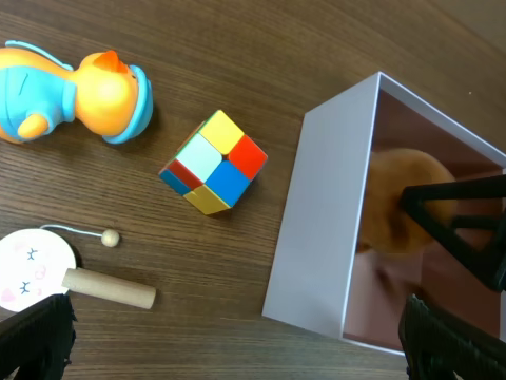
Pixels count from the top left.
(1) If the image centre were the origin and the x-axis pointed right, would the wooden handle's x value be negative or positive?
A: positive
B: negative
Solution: B
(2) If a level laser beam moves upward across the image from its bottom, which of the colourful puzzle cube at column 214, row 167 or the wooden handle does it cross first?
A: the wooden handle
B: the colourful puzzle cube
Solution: A
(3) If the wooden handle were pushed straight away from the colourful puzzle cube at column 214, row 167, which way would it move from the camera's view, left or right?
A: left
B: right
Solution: A
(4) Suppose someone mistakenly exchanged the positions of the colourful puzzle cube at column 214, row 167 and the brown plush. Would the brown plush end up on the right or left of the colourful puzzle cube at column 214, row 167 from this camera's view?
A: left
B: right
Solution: A
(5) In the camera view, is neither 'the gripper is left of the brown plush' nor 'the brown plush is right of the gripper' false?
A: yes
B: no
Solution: A
